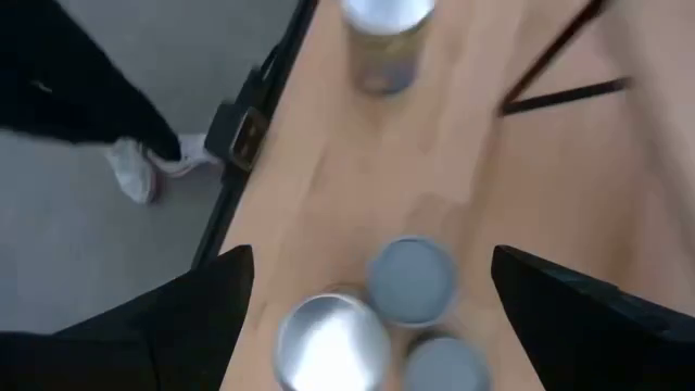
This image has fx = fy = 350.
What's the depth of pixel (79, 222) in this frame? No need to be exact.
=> Looks like 45in.
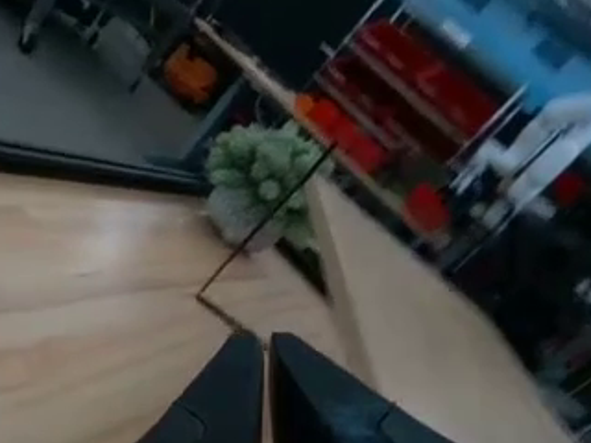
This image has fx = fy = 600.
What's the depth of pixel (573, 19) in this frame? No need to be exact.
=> Looks like 175in.
